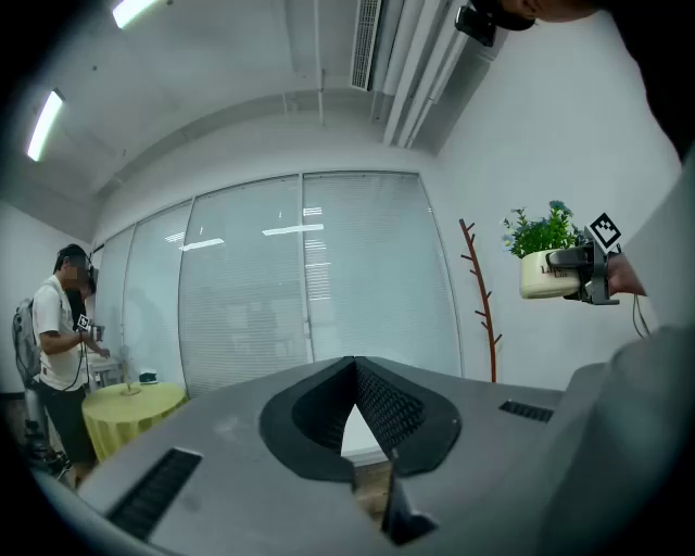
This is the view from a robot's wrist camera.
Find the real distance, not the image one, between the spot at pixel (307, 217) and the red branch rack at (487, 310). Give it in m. 1.254
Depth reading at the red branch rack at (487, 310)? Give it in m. 0.798
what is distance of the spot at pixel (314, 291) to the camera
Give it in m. 0.954
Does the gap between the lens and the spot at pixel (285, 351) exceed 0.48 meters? Yes
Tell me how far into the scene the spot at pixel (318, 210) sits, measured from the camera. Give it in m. 1.027
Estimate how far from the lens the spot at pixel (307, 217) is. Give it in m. 1.015
